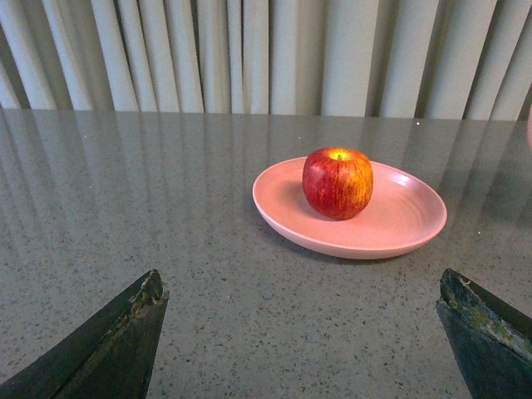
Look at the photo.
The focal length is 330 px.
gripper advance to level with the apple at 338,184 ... 200 mm
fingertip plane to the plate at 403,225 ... 199 mm
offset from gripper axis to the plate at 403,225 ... Right: 129 mm; down: 115 mm
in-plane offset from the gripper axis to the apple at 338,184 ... Right: 59 mm; down: 69 mm
